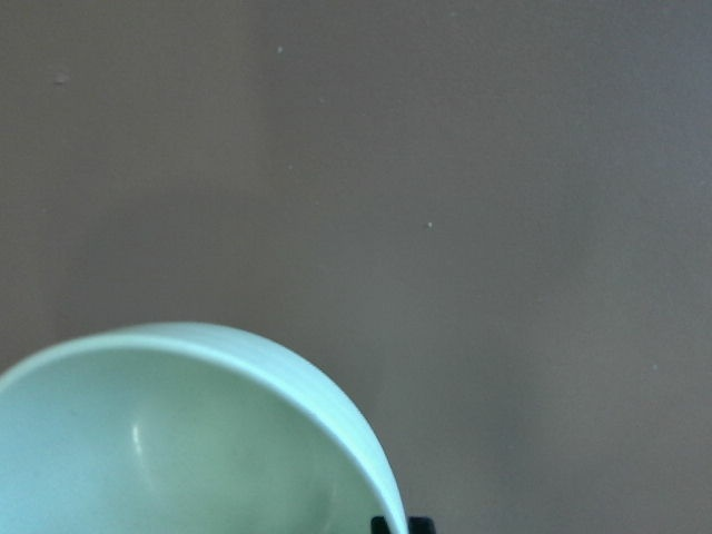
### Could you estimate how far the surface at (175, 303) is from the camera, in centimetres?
20 centimetres

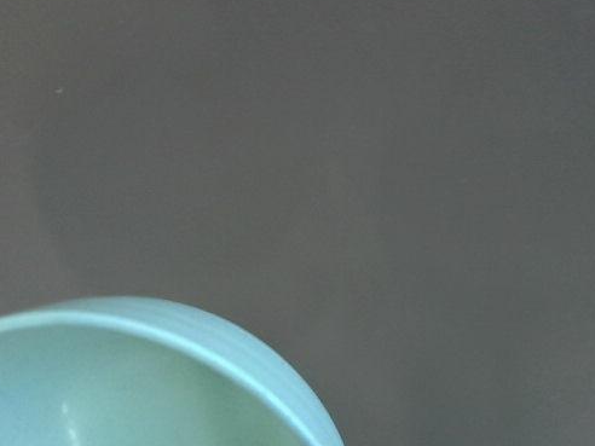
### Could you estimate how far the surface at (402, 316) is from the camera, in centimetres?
23 centimetres

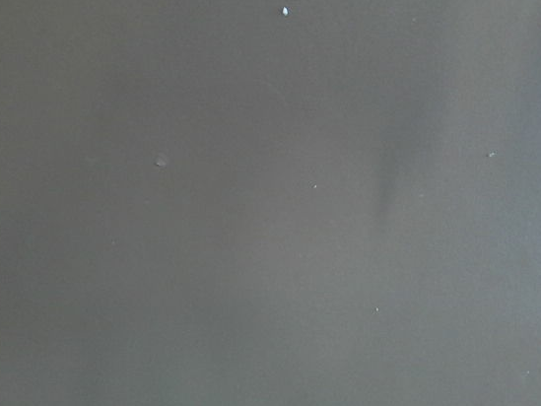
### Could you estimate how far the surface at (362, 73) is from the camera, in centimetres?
22 centimetres

